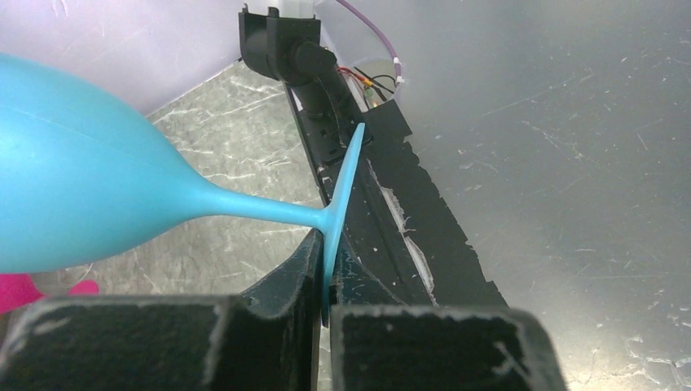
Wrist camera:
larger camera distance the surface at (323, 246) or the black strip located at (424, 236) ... the black strip located at (424, 236)
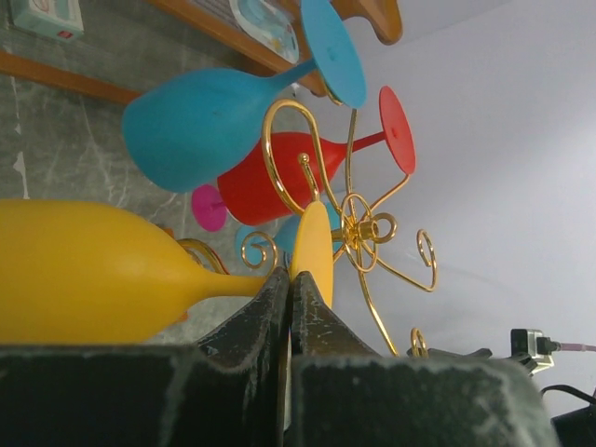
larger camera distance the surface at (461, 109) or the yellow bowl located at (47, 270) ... the surface at (461, 109)
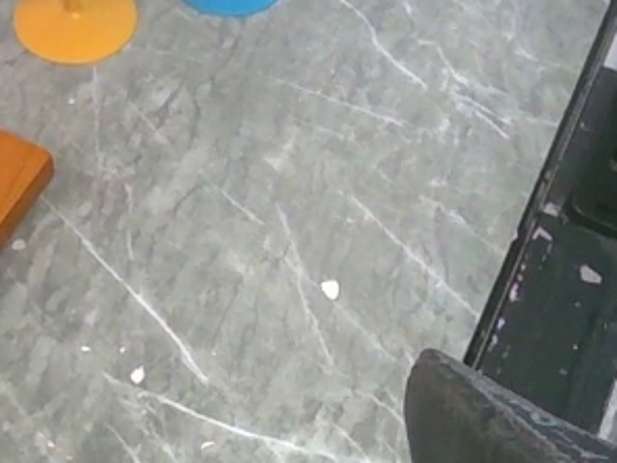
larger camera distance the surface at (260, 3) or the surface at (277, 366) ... the surface at (260, 3)
